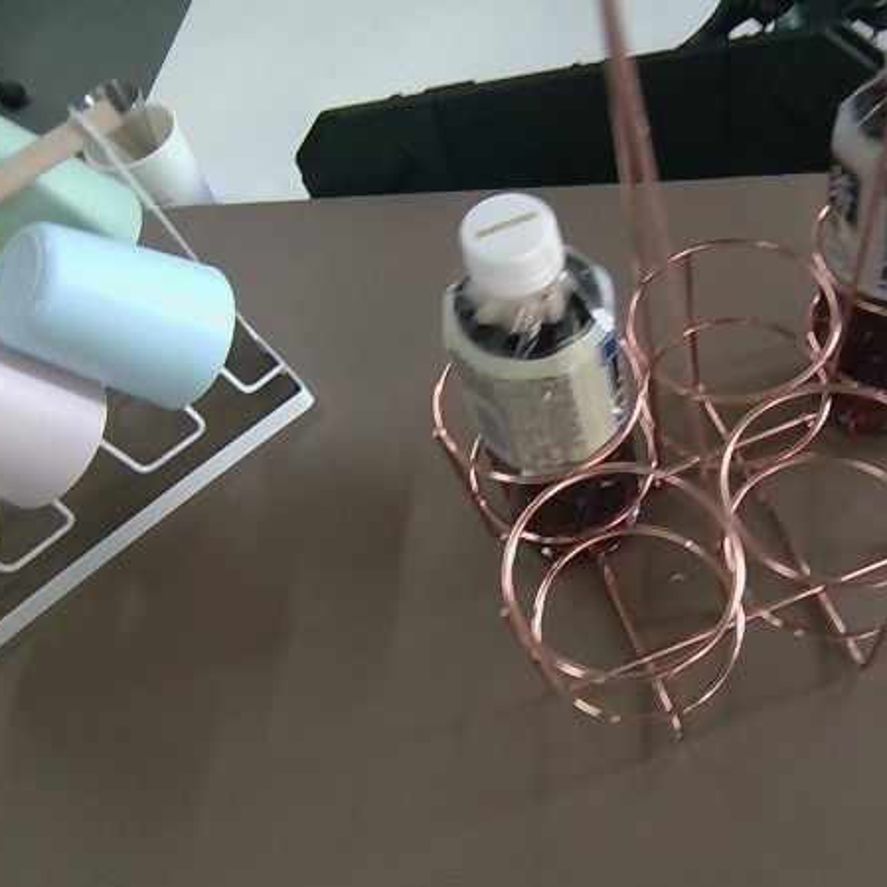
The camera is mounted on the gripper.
Input: Width of the cap at <508, 236> please. [millimetres]
Output: About 36mm.
